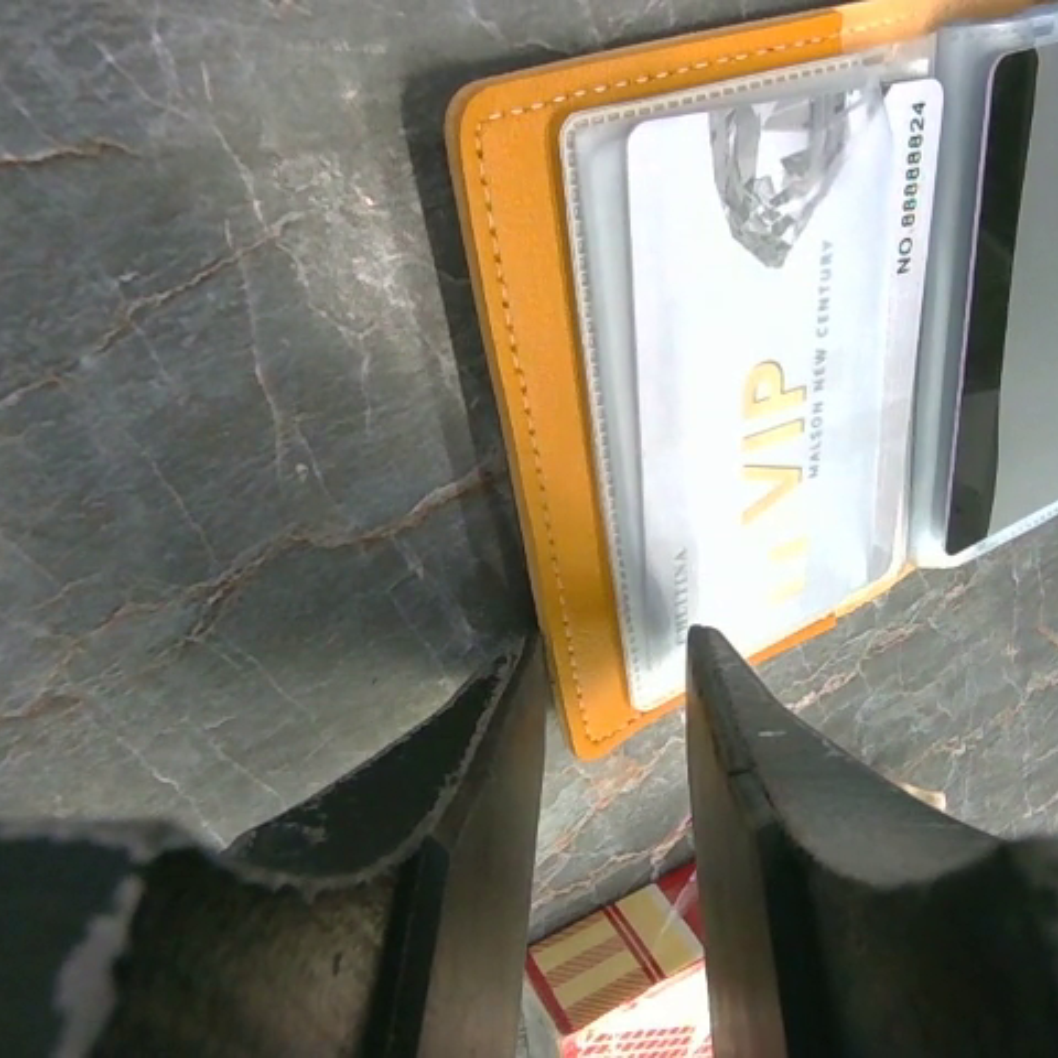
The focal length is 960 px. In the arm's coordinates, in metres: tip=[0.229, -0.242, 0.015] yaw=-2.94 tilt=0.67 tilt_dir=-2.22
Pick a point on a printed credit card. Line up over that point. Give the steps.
Printed credit card: at (774, 347)
Where the gripper would land: (611, 651)
Gap right in the image ~ 0.026 m
Gap up in the image ~ 0.046 m
Image right, in the arm's axes = (cos(yaw), sin(yaw)) = (cos(-2.94), sin(-2.94)) = (-0.980, -0.200)
Image up, in the arm's axes = (-sin(yaw), cos(yaw)) = (0.200, -0.980)
Move = gap right * image right + gap up * image up = 0.026 * (-0.980, -0.200) + 0.046 * (0.200, -0.980) = (-0.016, -0.050) m
Goal = tip + move = (0.229, -0.242) + (-0.016, -0.050) = (0.213, -0.292) m
Length of the move = sqrt((-0.016)**2 + (-0.050)**2) = 0.052 m
Lined up already (within 0.02 m)? 0.052 >= 0.02, so no
